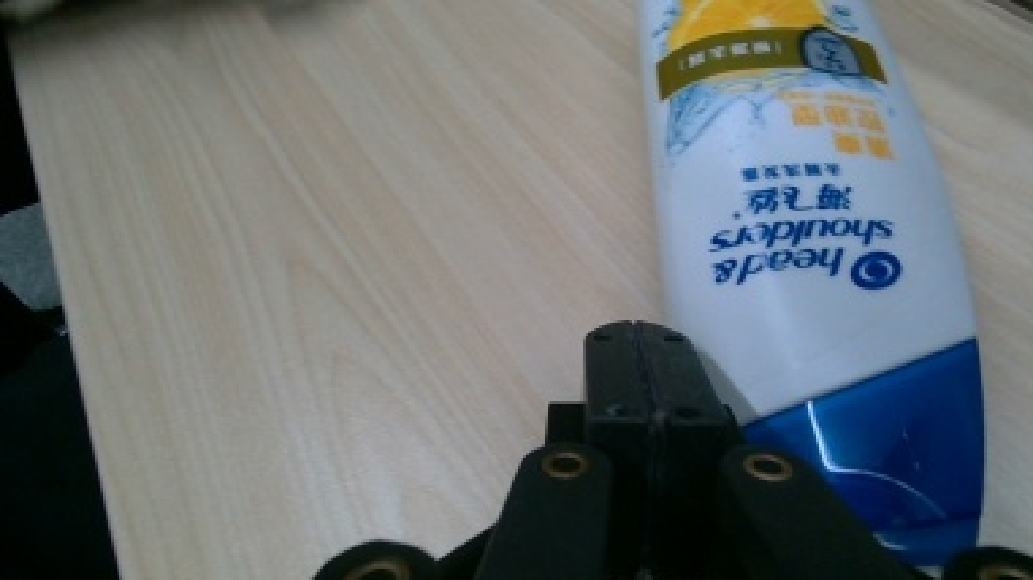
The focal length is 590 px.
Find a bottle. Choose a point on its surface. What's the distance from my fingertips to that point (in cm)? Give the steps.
Where the fingertips would meet: pixel (620, 359), depth ≈ 11.2 cm
Bottle: pixel (820, 307), depth ≈ 10.9 cm
Ahead = object depth − fingertip depth = 10.9 − 11.2 = -0.3 cm
Right of the fingertips ≈ 3.7 cm
Down from the fingertips ≈ -1.0 cm
Distance = √(ahead² + right² + down²) = √((-0.3)² + 3.7² + (-1.0)²) = 3.8 cm
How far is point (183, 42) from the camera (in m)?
0.248
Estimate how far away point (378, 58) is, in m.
0.214
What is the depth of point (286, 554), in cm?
13.4
